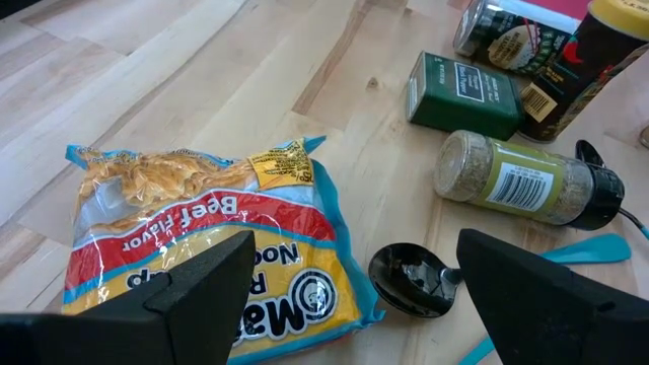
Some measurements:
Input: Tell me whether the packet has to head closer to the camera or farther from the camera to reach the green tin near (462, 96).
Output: Farther
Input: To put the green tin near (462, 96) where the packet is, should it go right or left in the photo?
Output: Left
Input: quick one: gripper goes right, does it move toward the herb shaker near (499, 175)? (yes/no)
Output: Yes
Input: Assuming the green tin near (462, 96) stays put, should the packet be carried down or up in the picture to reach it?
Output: Up
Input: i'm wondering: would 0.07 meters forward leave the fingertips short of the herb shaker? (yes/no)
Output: Yes
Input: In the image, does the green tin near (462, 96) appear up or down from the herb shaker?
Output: Up
